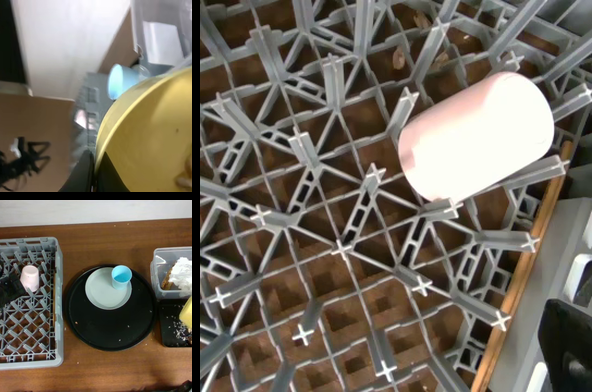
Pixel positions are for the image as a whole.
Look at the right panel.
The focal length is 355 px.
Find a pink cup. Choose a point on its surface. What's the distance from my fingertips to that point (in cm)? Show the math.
Where the fingertips would meet: pixel (364, 322), depth: about 9.5 cm
Pink cup: pixel (476, 134), depth: about 20.9 cm
Ahead = object depth - fingertip depth = 20.9 - 9.5 = 11.4 cm
Right of the fingertips: about 6.5 cm
Down from the fingertips: about -7.1 cm
Total distance = sqrt(ahead^2 + right^2 + down^2) = sqrt(11.4^2 + 6.5^2 + (-7.1)^2) = 14.9 cm
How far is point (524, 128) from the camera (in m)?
0.21
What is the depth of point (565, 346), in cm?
8.3
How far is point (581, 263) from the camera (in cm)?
24.4
